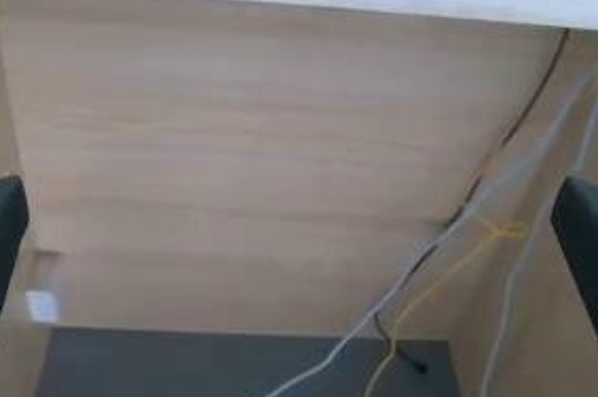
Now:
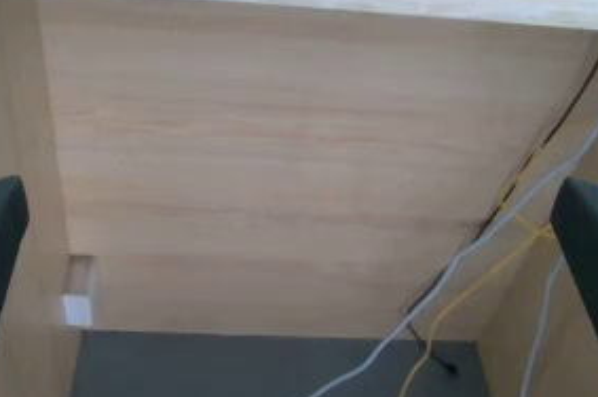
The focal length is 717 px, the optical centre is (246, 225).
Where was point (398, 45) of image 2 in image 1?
[354, 42]
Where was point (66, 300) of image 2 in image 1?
[30, 296]
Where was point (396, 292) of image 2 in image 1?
[363, 290]
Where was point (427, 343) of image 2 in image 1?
[392, 341]
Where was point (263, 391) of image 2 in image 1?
[230, 389]
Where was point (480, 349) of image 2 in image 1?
[451, 348]
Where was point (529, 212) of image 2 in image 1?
[487, 210]
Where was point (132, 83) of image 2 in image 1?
[89, 79]
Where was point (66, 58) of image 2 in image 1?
[23, 53]
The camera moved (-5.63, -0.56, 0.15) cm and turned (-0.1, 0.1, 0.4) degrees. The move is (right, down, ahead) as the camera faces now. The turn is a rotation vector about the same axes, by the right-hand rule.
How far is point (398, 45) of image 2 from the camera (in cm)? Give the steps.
In image 1: (354, 42)
Lens distortion: small
With the camera's turn undone = (354, 42) rotated by (0.1, -0.1, -0.4) degrees = (351, 40)
Disparity in x = 351 - 398 = -47 px
Pixels from centre = 351 - 246 = 105 px
Depth = (focal length * move right - pixels from centre * move ahead) / disparity = (717 * (-5.63) - 105 * 0.15) / (-47) = (-4036.71 - 15.75) / (-47) = -4052.46 / (-47) = 86.2 cm
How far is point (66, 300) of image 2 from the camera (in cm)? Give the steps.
In image 1: (30, 296)
Lens distortion: small
With the camera's turn undone = (30, 296) rotated by (0.1, -0.1, -0.4) degrees = (29, 296)
Disparity in x = 29 - 66 = -37 px
Pixels from centre = 29 - 246 = -217 px
Depth = (focal length * move right - pixels from centre * move ahead) / disparity = (717 * (-5.63) - (-217) * 0.15) / (-37) = (-4036.71 - (-32.55)) / (-37) = -4004.16 / (-37) = 108.2 cm
